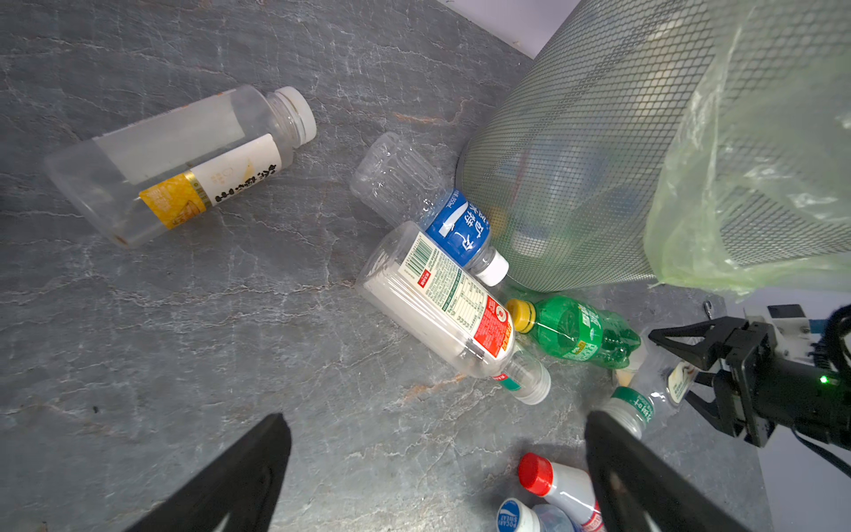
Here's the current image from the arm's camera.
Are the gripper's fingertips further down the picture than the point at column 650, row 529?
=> no
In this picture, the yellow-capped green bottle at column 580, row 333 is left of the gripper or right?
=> right
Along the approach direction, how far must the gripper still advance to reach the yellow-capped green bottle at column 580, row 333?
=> 17.3cm
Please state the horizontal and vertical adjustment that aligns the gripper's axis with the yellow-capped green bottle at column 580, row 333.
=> right by 15.1cm / down by 10.5cm
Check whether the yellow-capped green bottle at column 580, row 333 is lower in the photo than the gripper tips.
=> no
